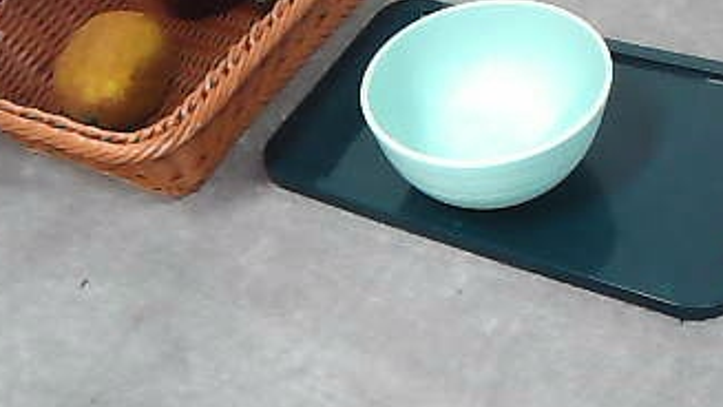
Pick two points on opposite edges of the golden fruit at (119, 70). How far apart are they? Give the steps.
True span ~ 6.2 cm
Edges: (54, 70), (171, 70)
Span in the image = 171 - 54 = 117 px
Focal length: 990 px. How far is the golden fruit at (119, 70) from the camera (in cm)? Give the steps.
Distance = focal length * true span / span in the image = 990 * 6.2 / 117 = 52.5 cm
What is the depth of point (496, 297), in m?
0.471
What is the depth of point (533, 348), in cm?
44.9
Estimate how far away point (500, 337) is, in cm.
45.6
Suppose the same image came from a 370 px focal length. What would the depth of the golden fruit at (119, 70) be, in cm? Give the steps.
Distance = focal length * true span / span in the image = 370 * 6.2 / 117 = 19.6 cm
